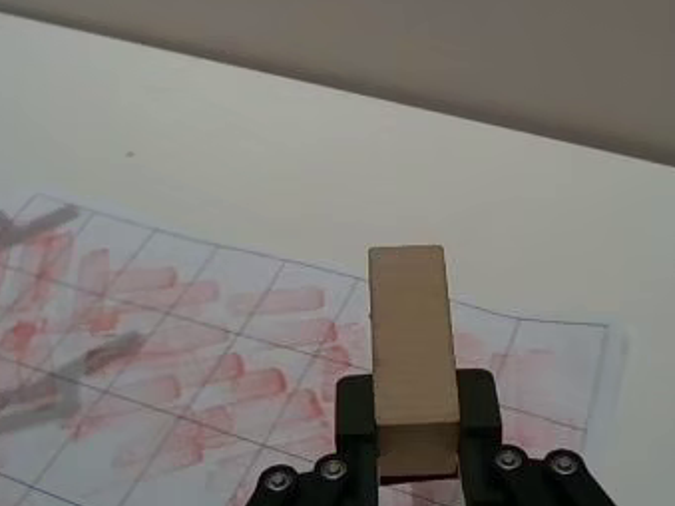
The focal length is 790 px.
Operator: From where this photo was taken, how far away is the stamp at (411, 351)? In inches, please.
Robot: It's about 6.9 inches away.
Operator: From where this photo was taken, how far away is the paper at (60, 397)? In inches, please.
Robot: It's about 11.5 inches away.
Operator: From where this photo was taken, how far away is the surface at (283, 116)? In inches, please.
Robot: It's about 15.2 inches away.
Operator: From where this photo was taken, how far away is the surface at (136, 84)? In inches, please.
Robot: It's about 16.2 inches away.
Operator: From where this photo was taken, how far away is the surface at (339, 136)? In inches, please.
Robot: It's about 14.6 inches away.
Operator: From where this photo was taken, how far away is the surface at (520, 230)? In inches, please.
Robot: It's about 12.5 inches away.
